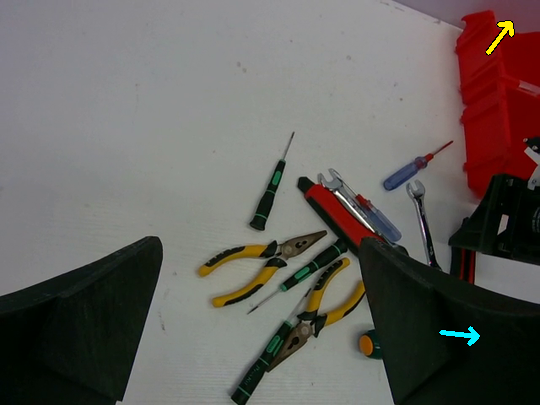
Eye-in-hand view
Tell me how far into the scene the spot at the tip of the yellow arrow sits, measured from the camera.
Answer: 60.1 cm
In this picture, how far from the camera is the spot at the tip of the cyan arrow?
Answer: 6.4 cm
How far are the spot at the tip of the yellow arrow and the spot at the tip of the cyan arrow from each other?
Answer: 76.2 cm
